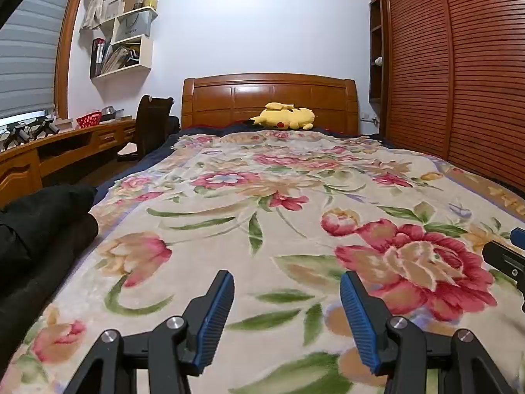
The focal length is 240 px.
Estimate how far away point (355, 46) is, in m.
1.734
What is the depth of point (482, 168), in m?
0.802
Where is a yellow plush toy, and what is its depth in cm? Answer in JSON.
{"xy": [287, 117], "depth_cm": 162.4}
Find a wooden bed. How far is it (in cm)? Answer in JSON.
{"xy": [269, 96], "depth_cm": 176.3}
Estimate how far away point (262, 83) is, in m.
1.738
